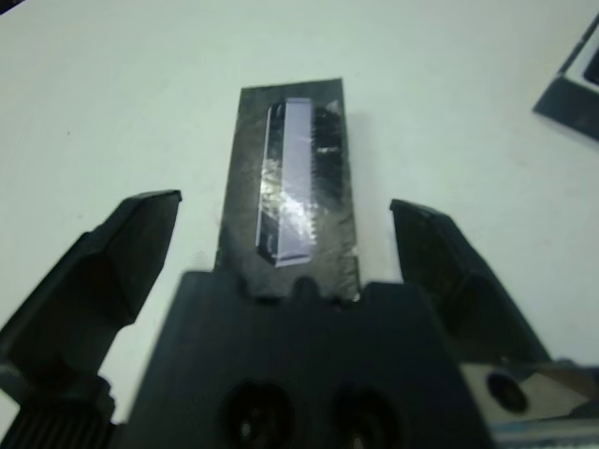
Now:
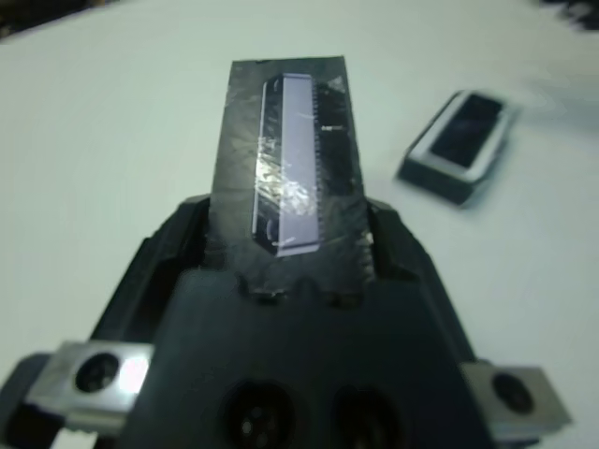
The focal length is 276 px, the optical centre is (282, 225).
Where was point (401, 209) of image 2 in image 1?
[544, 152]
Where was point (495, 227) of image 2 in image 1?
out of view
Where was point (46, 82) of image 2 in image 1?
[103, 13]
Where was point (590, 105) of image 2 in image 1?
out of view
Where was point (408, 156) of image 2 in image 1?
[564, 76]
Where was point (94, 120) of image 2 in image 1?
[157, 51]
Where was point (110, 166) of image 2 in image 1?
[179, 105]
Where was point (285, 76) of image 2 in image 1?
moved
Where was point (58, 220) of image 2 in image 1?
[134, 165]
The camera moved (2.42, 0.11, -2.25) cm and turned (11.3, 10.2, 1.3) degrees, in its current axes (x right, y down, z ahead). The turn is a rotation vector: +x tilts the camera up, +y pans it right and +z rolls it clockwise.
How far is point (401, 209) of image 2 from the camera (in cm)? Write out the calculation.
In image 1: (544, 152)
Lens distortion: small
With the camera's turn undone = (544, 152) rotated by (-11.3, -10.2, -1.3) degrees = (457, 209)
Shift in x = 457 − 401 = 56 px
Pixels from centre = 457 − 282 = 175 px
Depth = (focal length × move right − pixels from centre × move ahead) / shift = (276 × 2.42 − 175 × (-2.25)) / 56 = (667.92 − (-393.75)) / 56 = 1061.67 / 56 = 19.0 cm
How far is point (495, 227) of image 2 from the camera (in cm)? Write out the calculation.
In image 1: out of view, so can't triangulate
Depth ≈ 17.1 cm
